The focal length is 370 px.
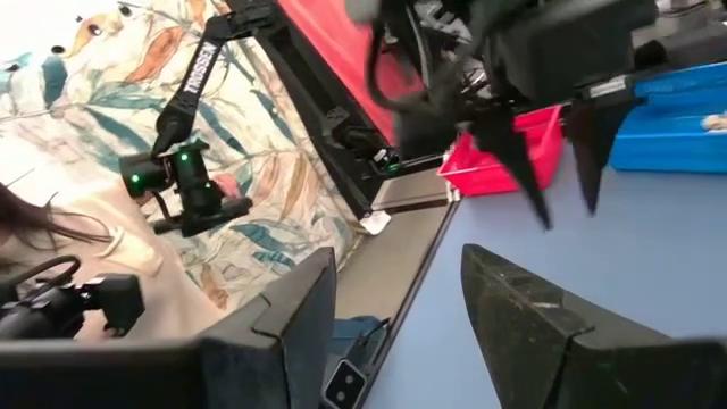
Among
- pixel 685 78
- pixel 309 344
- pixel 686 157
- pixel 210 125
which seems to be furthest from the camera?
pixel 210 125

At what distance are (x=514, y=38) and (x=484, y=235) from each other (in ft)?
1.101

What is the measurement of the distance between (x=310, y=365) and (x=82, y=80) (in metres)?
1.805

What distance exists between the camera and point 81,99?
4.667ft

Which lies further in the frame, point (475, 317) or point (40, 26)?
point (40, 26)

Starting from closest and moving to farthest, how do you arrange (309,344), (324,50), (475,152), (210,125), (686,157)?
(309,344) → (686,157) → (475,152) → (210,125) → (324,50)

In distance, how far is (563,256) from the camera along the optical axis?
0.379m

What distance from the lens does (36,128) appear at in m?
1.326

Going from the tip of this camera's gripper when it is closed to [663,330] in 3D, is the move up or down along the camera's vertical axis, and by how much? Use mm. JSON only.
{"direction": "down", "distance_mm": 78}

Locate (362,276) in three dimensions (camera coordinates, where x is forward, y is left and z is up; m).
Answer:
(1.968, -0.006, -0.397)

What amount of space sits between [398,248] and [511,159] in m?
1.757

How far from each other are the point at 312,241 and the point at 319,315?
197.6 cm

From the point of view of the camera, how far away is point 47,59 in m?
1.365

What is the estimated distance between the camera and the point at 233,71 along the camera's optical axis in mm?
1831

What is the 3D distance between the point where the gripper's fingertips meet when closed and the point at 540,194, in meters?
0.162

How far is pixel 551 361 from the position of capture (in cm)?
6.2

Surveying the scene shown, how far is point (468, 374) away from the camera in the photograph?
0.346 metres

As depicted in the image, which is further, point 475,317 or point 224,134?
point 224,134

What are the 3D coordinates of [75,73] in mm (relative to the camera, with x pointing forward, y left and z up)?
(1419, 1108, 497)

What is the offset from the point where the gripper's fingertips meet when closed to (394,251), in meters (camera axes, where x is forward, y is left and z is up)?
(1.853, -0.163, -0.245)

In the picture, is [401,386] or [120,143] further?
[120,143]

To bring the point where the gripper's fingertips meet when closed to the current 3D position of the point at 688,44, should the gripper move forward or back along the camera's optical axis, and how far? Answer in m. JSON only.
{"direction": "forward", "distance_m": 0.084}

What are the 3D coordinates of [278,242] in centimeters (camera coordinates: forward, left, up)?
(194.6, 43.6, -21.4)

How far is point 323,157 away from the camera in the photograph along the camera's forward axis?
2.065 m

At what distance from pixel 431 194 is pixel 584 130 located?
1.968 meters

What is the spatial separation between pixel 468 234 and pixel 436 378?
203 millimetres

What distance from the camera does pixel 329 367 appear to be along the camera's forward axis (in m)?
0.379
